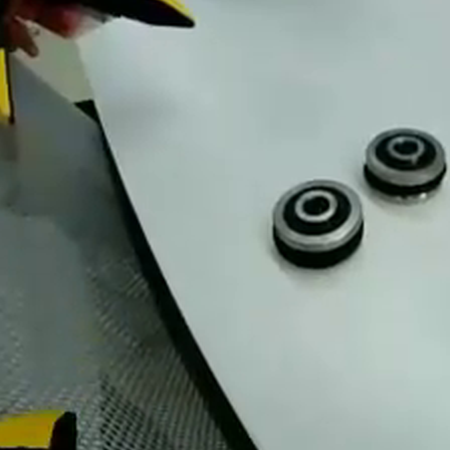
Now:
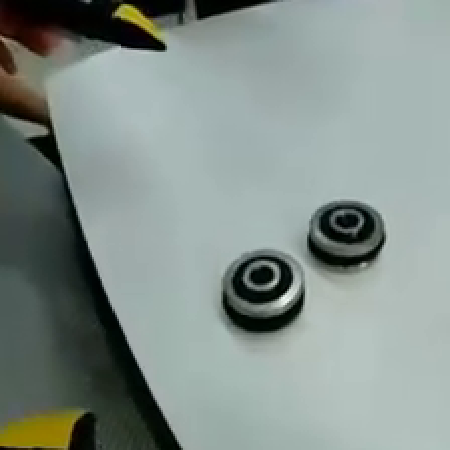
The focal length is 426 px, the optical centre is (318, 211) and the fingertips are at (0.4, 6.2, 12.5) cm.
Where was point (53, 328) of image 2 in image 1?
[88, 274]
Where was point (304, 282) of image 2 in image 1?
[362, 212]
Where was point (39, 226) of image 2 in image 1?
[76, 178]
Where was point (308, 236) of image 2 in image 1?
[364, 164]
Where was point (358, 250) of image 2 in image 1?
[419, 178]
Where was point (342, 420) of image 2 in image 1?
[405, 363]
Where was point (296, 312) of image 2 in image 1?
[353, 244]
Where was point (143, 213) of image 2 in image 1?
[185, 158]
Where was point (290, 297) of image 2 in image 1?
[348, 229]
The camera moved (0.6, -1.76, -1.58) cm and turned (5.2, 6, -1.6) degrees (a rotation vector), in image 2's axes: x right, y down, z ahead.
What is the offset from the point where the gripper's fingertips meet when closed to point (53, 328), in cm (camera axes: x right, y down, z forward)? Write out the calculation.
Match in image 1: (88, 274)
Lens distortion: too large to triangulate
Estimated depth ≈ 19.6 cm
Right of the camera ≈ -14.6 cm
Down from the camera ≈ 6.4 cm
Offset = (right, down, depth) - fingertips = (-14.6, 6.4, 19.6) - (0.4, 6.2, 12.5) = (-15.0, 0.2, 7.1) cm
Would the fingertips close on that exact spot? no
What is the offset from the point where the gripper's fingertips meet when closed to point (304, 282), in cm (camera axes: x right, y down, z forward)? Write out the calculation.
Match in image 1: (362, 212)
Lens distortion: small
Without the rotation = (362, 212) rotated by (-5.2, -6, 1.6) degrees = (317, 251)
Parallax in y = 251 - 282 = -31 px
Pixels from centre = 251 - 211 = 40 px
Depth = (focal length × move down - pixels from centre × move ahead) / parallax = (426 × (-1.76) - 40 × (-1.58)) / (-31) = (-749.76 - (-63.2)) / (-31) = -686.56 / (-31) = 22.1 cm
Right of the camera = (x - centre x) × depth / focal length = (304 - 318) × 22.1 / 426 = -0.7 cm
Down from the camera = (y - centre y) × depth / focal length = (282 - 211) × 22.1 / 426 = 3.7 cm
Offset = (right, down, depth) - fingertips = (-0.7, 3.7, 22.1) - (0.4, 6.2, 12.5) = (-1.1, -2.5, 9.6) cm
Would the fingertips close on that exact spot? no
